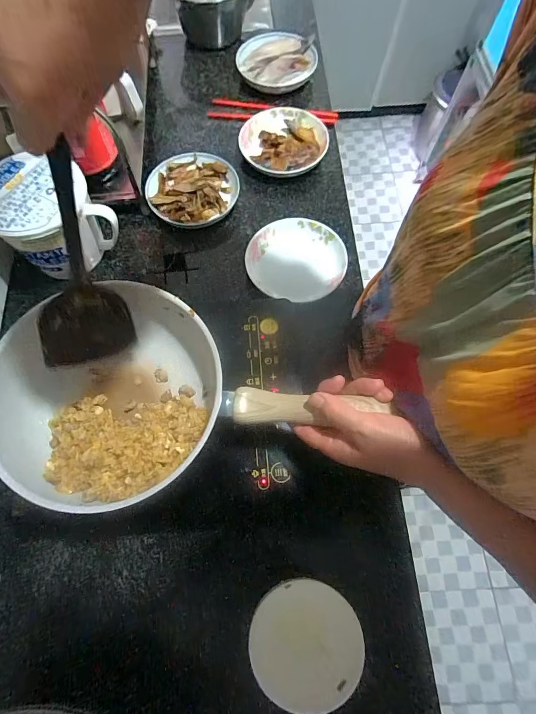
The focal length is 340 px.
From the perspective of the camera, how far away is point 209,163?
0.64 metres

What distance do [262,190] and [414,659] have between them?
0.70 metres

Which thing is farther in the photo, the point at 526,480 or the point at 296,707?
the point at 296,707

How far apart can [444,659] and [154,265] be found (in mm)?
1413

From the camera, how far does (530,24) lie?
0.794 feet

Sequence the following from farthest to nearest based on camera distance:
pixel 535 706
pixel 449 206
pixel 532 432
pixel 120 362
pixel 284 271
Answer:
1. pixel 535 706
2. pixel 284 271
3. pixel 120 362
4. pixel 449 206
5. pixel 532 432

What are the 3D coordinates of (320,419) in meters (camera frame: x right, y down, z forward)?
(0.046, 0.061, 0.318)

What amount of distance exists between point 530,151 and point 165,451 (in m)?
0.36

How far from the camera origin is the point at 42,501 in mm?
293

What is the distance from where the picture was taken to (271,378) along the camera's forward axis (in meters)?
0.43

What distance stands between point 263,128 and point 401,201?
4.337 feet

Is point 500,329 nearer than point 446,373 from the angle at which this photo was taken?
Yes

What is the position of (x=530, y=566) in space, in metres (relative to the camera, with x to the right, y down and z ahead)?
(0.203, 0.166, 0.263)

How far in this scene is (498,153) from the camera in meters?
0.23

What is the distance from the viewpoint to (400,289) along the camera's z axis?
0.32 meters

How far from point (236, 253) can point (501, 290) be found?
43.6cm

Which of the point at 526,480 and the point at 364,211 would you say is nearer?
the point at 526,480

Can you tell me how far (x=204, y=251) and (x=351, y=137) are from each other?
70.02 inches

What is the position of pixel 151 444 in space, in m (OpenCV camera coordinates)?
(-0.129, 0.097, 0.354)

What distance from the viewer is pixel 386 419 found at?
29.3 cm

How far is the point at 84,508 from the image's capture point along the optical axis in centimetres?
29.3

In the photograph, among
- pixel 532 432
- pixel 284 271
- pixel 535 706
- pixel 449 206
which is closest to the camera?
pixel 532 432

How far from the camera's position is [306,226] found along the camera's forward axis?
1.965 ft
